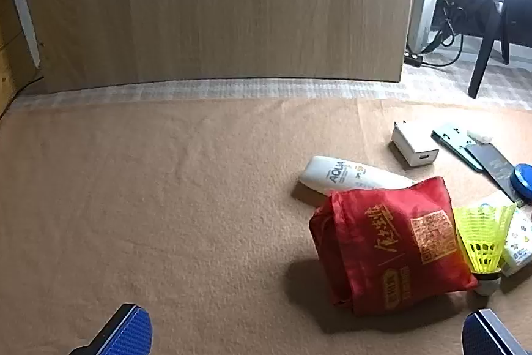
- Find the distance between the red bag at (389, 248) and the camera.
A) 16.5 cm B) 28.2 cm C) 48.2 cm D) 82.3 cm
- B) 28.2 cm
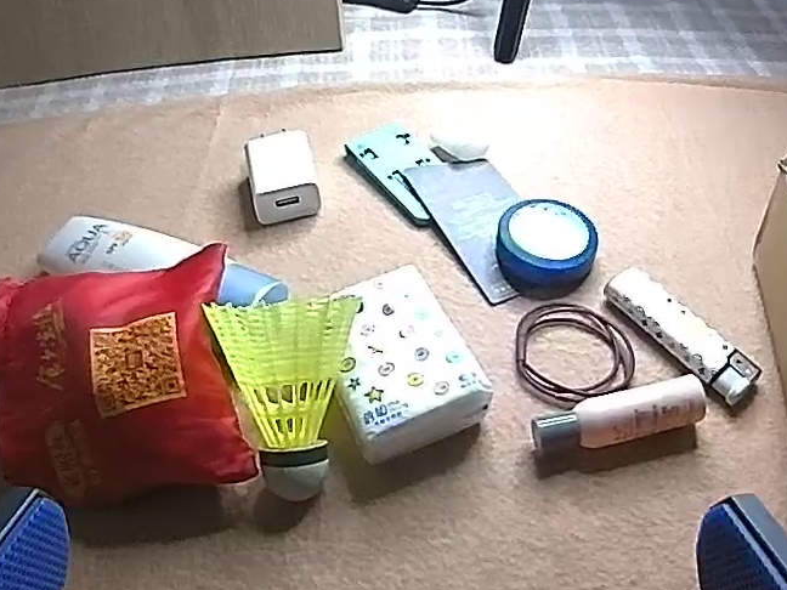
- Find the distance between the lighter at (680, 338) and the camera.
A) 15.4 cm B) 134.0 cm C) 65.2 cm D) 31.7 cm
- D) 31.7 cm
